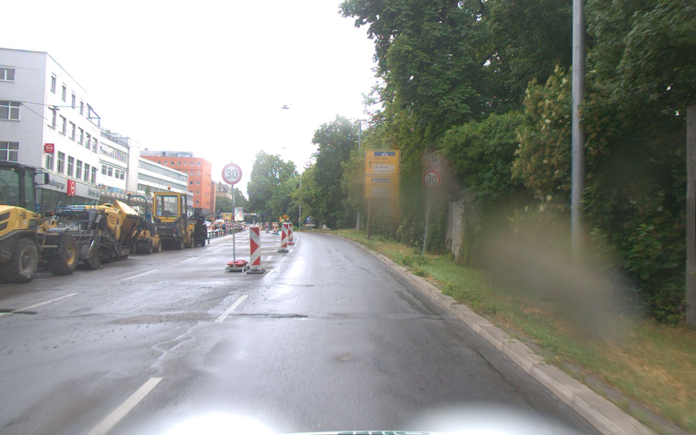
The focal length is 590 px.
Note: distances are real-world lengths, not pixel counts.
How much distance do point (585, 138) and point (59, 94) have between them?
63.0 m

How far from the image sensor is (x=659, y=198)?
12981 mm

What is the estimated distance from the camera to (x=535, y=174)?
1416cm

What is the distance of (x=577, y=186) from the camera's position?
13.3 meters

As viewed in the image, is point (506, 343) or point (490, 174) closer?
point (506, 343)

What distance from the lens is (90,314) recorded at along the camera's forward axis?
360 inches

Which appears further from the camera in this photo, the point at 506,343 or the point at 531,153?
the point at 531,153

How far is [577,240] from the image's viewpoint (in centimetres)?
1323

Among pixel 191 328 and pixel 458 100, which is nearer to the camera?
pixel 191 328

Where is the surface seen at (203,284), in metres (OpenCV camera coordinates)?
(-3.48, 1.55, 13.53)

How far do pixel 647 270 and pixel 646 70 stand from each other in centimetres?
397

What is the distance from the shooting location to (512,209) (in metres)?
17.1

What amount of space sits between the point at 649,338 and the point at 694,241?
4.12 metres

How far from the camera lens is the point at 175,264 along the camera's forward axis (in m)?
19.2

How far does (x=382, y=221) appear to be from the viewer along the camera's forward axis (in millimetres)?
45257

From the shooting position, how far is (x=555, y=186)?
13929 mm

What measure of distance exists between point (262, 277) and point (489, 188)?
273 inches

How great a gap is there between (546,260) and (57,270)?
40.4ft

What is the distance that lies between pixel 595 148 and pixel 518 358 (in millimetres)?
8264

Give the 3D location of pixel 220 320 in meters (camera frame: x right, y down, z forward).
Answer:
(-1.99, 1.51, 8.76)

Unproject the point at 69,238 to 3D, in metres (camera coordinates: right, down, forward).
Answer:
(-7.36, 0.61, 15.13)

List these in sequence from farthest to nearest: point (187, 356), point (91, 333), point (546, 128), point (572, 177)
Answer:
point (546, 128) → point (572, 177) → point (91, 333) → point (187, 356)

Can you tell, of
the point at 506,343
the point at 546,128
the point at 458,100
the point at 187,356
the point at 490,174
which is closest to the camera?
the point at 187,356
